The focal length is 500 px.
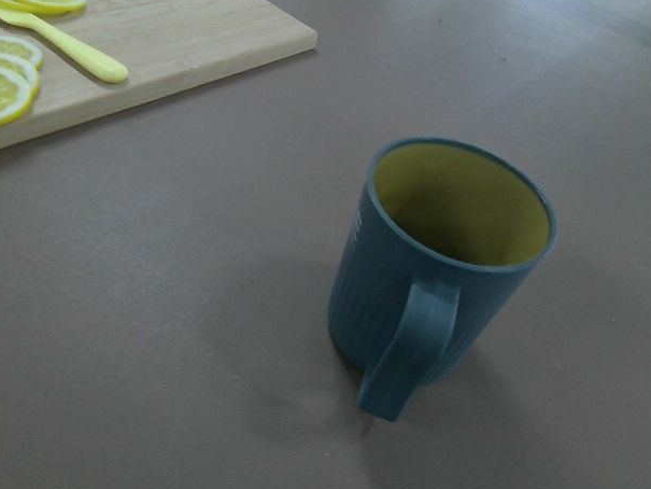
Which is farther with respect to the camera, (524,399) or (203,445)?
(524,399)

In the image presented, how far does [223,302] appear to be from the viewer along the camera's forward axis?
0.27m

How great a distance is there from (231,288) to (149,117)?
0.534 ft

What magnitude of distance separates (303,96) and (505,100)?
0.673 ft

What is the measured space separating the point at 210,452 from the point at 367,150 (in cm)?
25.2

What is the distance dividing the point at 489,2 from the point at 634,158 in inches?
12.96

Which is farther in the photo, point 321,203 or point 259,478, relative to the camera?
point 321,203

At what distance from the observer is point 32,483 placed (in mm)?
193

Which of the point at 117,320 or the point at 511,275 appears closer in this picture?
the point at 511,275

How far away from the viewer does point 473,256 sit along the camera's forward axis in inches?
10.19

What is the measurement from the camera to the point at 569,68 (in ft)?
1.88

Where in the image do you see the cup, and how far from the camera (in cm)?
(440, 265), 18.1 cm

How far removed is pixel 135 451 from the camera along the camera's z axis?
0.21 meters

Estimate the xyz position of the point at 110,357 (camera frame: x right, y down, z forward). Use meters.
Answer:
(-0.101, 0.053, 0.234)

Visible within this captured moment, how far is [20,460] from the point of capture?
7.76 inches

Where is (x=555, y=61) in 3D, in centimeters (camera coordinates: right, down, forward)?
(26.6, -21.1, 57.9)

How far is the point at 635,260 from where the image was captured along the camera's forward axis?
36.1cm

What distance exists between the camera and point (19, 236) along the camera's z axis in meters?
0.27
